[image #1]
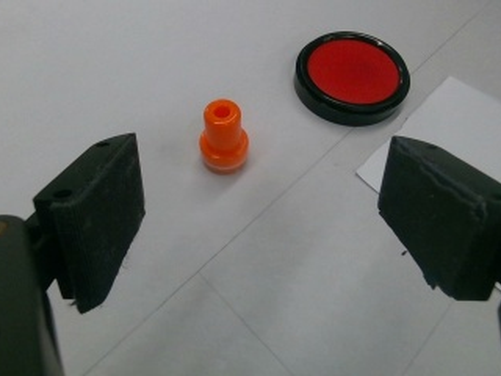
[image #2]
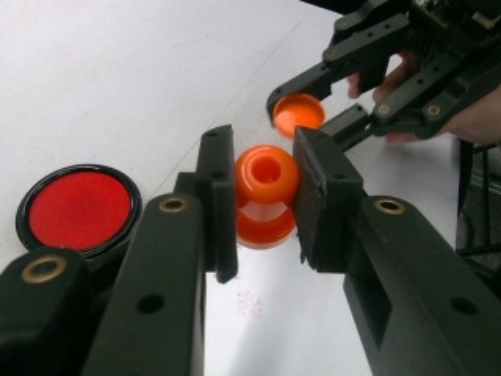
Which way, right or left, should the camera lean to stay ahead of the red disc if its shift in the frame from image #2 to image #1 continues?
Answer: Right
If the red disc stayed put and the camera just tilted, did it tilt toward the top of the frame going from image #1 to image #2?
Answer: Yes
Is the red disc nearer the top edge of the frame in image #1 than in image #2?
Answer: Yes
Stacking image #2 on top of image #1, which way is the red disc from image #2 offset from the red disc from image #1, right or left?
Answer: Left
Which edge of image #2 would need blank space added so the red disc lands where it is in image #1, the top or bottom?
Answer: Bottom
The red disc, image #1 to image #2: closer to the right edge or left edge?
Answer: Left edge
